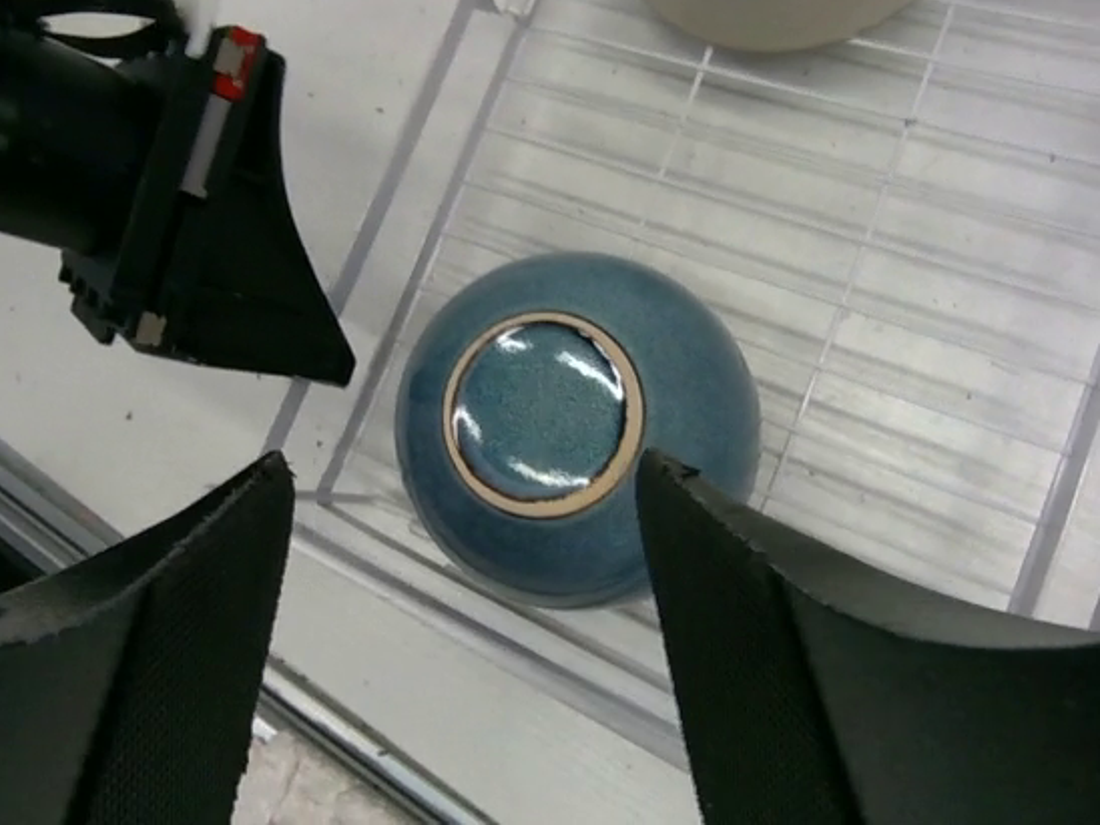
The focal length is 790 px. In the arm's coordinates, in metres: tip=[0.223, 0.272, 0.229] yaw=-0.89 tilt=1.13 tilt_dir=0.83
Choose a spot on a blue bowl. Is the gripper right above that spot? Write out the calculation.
Blue bowl: pixel (571, 362)
Spot straight below the gripper: (571, 487)
Error right in the picture ≈ 0.001 m
Error up in the picture ≈ 0.041 m
Picture right, in the arm's axes = (cos(yaw), sin(yaw)) = (cos(-0.89), sin(-0.89)) = (0.629, -0.777)
Picture up, in the arm's axes = (-sin(yaw), cos(yaw)) = (0.777, 0.629)
Move = error right × picture right + error up × picture up = 0.001 × (0.629, -0.777) + 0.041 × (0.777, 0.629) = (0.032, 0.025) m
Goal = tip + move = (0.223, 0.272) + (0.032, 0.025) = (0.255, 0.297) m
Distance to move = √(0.032² + 0.025²) = 0.041 m
Lined up (within 0.02 m)? 0.041 ≥ 0.02, so no
